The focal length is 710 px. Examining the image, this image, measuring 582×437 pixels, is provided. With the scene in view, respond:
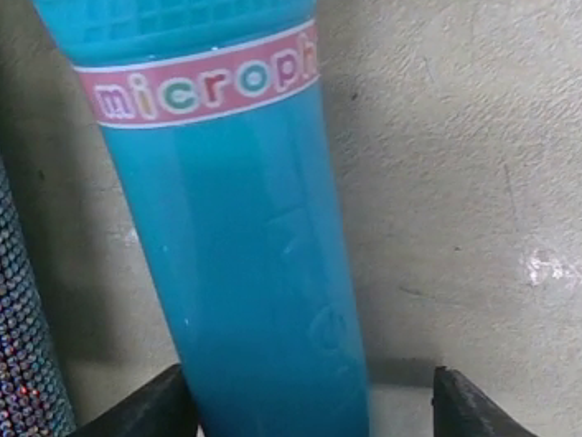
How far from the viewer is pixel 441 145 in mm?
134

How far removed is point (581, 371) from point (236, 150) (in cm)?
9.2

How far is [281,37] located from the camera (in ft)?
0.33

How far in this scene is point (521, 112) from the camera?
129mm

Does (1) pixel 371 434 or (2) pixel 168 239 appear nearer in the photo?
(2) pixel 168 239

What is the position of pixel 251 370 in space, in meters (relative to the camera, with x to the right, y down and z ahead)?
(-0.006, 0.025, 0.114)

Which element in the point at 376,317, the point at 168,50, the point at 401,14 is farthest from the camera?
the point at 376,317

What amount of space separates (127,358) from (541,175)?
9.7cm

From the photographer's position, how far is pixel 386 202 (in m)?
0.14

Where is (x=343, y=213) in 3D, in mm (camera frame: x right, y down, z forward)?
(11, -1, 141)

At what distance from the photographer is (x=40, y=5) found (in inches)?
3.91

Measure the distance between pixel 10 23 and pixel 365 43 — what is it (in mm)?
66

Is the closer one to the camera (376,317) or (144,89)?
(144,89)

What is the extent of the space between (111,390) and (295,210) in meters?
0.08

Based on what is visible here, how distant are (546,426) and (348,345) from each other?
6.1cm

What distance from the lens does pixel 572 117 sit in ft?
0.42

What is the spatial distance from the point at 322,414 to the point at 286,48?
61 millimetres

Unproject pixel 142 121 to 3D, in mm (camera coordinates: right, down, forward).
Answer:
(-20, -13, 100)

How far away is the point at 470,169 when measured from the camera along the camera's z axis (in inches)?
5.28

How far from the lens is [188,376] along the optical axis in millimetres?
123

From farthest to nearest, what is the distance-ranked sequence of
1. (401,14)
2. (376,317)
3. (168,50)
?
(376,317), (401,14), (168,50)

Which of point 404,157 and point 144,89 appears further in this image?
point 404,157

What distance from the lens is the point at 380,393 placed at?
0.15 metres
